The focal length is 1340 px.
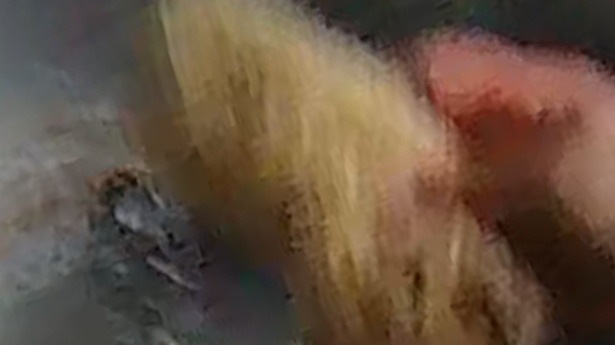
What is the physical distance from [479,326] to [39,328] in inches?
24.40

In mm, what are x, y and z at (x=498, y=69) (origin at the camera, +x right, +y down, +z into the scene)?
(54, -30, 386)

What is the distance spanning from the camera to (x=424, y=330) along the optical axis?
14.33 inches

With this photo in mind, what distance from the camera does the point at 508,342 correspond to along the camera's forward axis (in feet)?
1.190

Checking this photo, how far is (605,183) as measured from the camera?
1.181ft

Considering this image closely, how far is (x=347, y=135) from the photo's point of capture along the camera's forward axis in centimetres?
37.3

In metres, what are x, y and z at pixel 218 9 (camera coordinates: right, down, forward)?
(-0.026, -0.047, 0.386)

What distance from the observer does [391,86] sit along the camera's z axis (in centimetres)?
38.6

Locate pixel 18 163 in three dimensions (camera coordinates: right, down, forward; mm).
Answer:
(-212, -6, 979)

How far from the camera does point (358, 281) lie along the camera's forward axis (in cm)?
36.8

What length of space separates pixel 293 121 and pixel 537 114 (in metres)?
0.067

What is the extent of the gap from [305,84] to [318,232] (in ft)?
0.134

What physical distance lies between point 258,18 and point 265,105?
27mm

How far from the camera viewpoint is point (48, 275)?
0.950m

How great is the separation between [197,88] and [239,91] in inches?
0.61

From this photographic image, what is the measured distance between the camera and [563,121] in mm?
372

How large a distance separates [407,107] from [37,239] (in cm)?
61.6

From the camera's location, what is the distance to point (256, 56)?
1.242 ft
